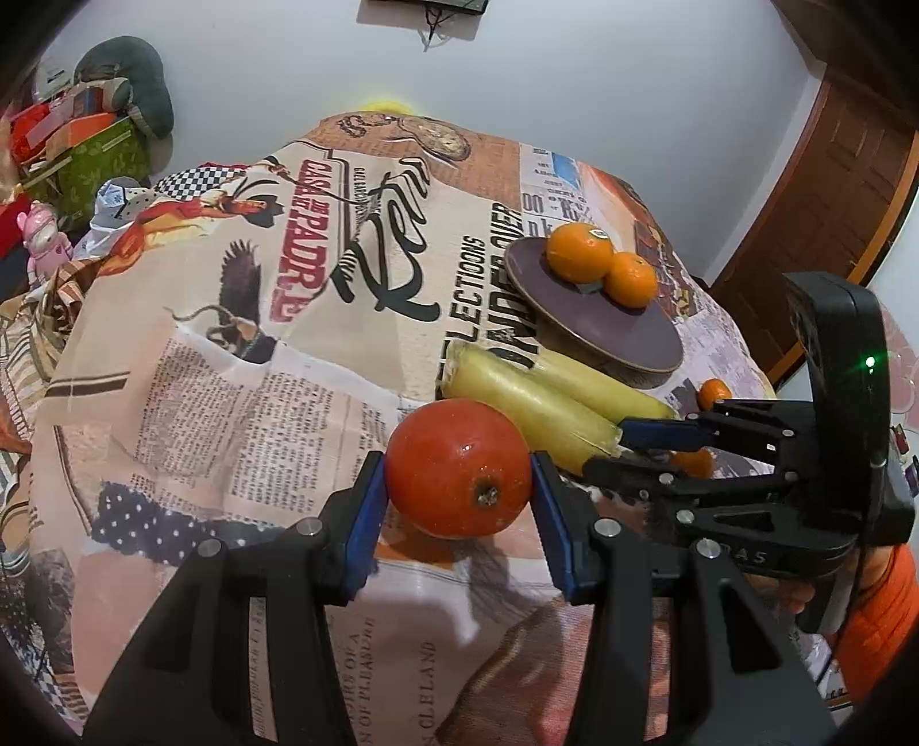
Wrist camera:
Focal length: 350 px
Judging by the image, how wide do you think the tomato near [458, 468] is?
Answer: about 46 mm
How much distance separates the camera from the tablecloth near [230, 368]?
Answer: about 189 mm
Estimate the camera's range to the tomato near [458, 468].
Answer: about 96 mm
